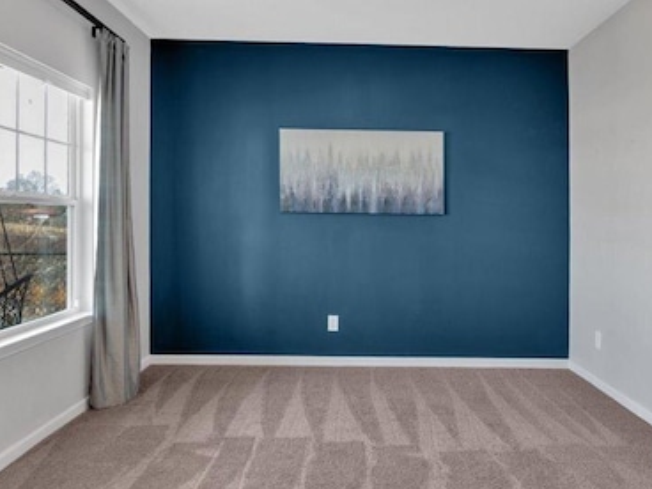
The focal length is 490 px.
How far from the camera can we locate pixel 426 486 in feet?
7.55

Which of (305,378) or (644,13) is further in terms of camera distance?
(305,378)

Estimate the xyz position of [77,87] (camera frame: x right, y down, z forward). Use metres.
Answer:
(-1.53, -0.98, 3.11)

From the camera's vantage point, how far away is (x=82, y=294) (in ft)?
11.0

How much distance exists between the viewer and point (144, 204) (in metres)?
4.13

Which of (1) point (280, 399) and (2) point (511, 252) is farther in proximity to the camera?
(2) point (511, 252)

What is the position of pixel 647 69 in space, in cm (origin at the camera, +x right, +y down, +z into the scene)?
(205, -111, 289)

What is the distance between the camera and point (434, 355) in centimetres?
417

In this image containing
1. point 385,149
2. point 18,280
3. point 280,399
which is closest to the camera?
point 18,280

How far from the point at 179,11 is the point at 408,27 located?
1674mm

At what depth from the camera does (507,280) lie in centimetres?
414

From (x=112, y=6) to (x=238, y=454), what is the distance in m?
3.06

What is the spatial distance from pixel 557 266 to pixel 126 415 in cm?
349

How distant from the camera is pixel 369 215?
164 inches

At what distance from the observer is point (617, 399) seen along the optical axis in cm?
330

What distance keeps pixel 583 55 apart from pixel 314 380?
3.37 metres

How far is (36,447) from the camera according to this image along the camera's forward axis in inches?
110

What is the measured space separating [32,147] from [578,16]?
3671 millimetres

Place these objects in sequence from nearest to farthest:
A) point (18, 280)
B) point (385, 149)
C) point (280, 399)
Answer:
point (18, 280) → point (280, 399) → point (385, 149)

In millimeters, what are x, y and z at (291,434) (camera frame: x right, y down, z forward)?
(-186, 1097, 2896)

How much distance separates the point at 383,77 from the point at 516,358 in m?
2.68

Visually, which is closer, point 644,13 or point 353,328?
point 644,13

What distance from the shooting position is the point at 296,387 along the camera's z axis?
3.70 m
